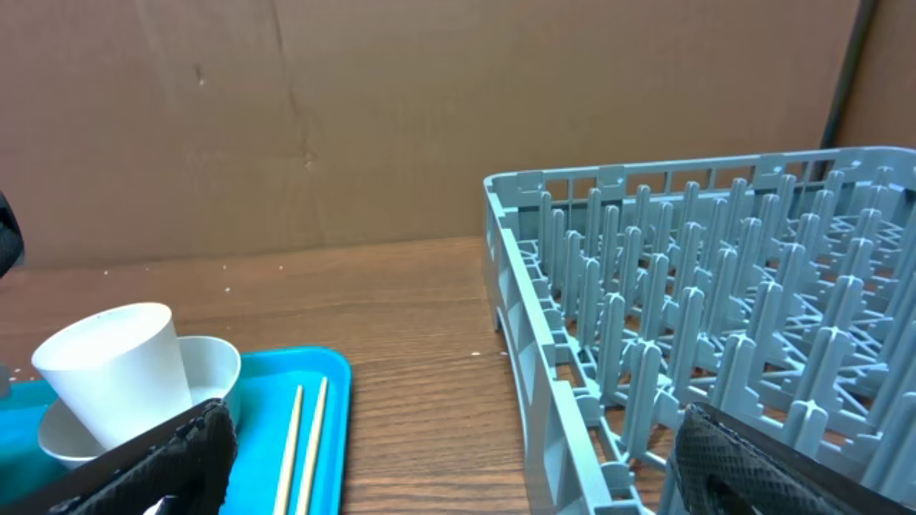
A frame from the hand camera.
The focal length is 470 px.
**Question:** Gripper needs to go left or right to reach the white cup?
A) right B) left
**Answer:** B

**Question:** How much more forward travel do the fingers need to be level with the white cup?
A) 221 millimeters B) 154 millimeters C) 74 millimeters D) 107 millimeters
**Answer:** B

